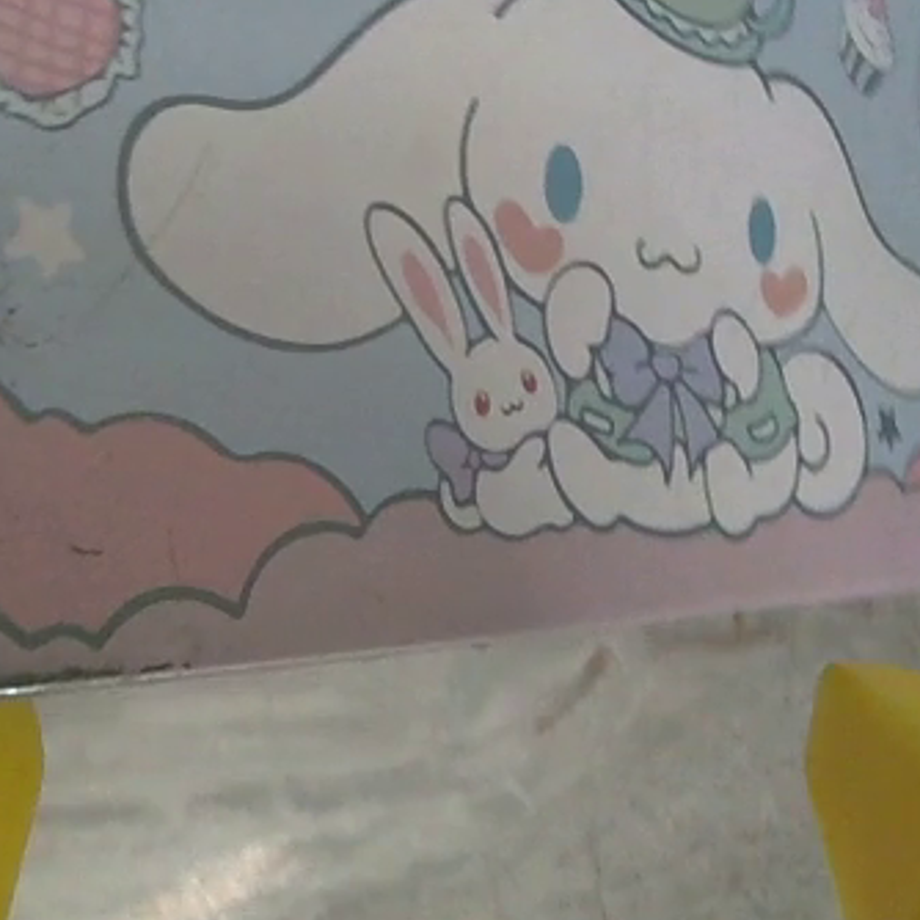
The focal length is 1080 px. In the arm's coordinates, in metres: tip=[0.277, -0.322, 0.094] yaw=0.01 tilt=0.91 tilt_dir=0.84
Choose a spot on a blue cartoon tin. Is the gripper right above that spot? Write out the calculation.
Blue cartoon tin: pixel (342, 70)
Going straight down, the gripper lands at: (404, 716)
Error right in the image ≈ -0.008 m
Error up in the image ≈ 0.056 m
Image right, in the arm's axes = (cos(yaw), sin(yaw)) = (cos(0.01), sin(0.01)) = (1.000, 0.010)
Image up, in the arm's axes = (-sin(yaw), cos(yaw)) = (-0.010, 1.000)
Move = error right × image right + error up × image up = -0.008 × (1.000, 0.010) + 0.056 × (-0.010, 1.000) = (-0.009, 0.056) m
Target = tip + move = (0.277, -0.322) + (-0.009, 0.056) = (0.268, -0.266) m
Length of the move = √((-0.009)² + 0.056²) = 0.057 m
Lined up (within 0.02 m)? 0.057 ≥ 0.02, so no
